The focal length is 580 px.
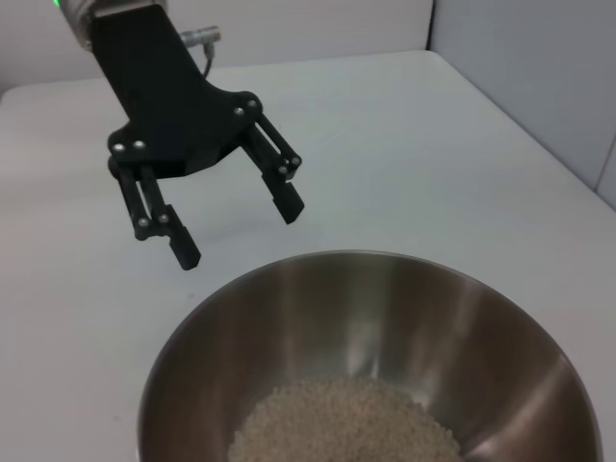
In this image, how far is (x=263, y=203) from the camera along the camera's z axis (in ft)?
1.86

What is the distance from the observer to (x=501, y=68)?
0.70 m

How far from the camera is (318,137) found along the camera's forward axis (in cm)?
66.7

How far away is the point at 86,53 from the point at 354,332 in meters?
0.57

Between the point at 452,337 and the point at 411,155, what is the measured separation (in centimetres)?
31.6

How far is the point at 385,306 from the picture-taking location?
1.241 ft

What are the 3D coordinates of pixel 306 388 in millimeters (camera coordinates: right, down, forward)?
(-5, 100, 375)

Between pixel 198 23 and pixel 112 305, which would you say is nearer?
pixel 112 305

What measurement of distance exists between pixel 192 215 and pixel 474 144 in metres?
0.33

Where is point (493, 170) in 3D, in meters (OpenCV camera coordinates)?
(0.188, -0.065, 0.618)

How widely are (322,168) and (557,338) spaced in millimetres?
287

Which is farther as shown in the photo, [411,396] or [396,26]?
[396,26]

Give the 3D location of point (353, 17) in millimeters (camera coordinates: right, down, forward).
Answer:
(54, -298, 813)

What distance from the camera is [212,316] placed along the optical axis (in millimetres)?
336

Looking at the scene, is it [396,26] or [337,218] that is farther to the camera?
[396,26]

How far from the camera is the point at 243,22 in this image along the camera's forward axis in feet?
2.56

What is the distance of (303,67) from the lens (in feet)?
2.68

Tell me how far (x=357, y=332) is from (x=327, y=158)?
0.945 ft

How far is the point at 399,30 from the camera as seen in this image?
84.3 centimetres

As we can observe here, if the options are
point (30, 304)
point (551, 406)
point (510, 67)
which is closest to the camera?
point (551, 406)

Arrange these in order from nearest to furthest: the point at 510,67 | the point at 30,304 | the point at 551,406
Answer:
the point at 551,406
the point at 30,304
the point at 510,67

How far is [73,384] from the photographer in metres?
0.40

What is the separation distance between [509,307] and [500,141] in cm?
37.3
